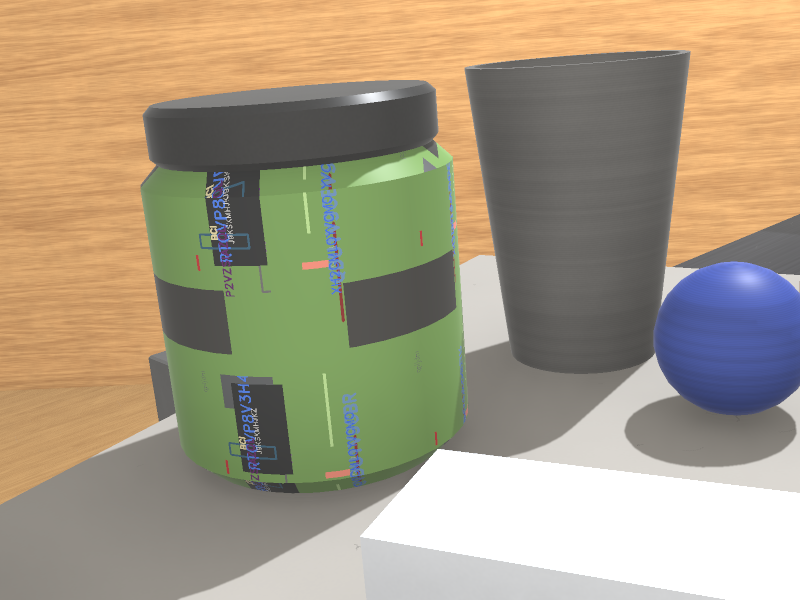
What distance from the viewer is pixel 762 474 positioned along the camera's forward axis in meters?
0.228

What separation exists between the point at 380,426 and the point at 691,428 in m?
0.089

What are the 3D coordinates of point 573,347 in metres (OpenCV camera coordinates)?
(0.056, 0.015, 0.298)

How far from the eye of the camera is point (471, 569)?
150 millimetres

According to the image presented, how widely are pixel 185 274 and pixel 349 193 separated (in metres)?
0.046

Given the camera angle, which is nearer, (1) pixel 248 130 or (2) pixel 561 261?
(1) pixel 248 130

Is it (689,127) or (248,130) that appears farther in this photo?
(689,127)

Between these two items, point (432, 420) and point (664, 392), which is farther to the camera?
point (664, 392)

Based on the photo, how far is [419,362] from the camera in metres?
0.233

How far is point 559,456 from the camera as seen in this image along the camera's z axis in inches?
9.67

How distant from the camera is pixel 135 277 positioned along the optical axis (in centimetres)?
260.2

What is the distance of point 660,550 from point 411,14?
2326mm

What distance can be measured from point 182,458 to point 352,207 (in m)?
0.097

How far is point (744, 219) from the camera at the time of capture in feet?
7.955

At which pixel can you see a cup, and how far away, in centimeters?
(580, 199), 27.9 centimeters

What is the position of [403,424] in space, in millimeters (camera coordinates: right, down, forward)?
(1, 31, 233)

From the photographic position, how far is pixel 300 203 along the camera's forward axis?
21.0 cm

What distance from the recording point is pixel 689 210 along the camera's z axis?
2429 millimetres

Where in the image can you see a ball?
[731, 338]
